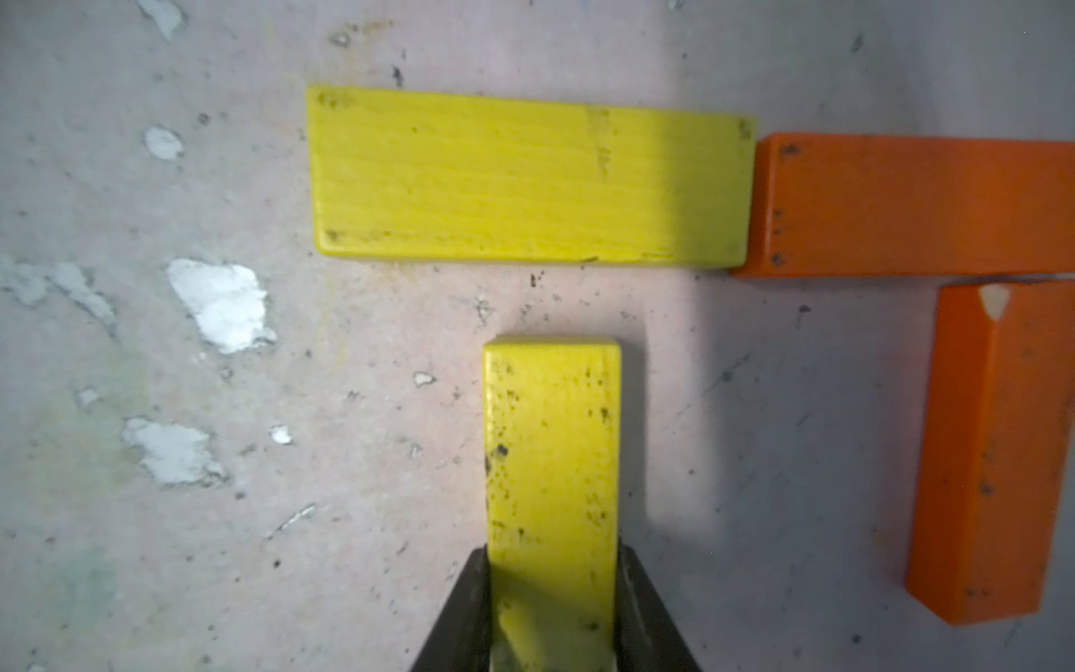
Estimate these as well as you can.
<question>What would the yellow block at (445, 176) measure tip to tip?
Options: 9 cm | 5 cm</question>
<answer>9 cm</answer>
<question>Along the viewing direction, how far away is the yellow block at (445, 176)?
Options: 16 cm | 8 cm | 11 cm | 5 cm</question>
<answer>8 cm</answer>
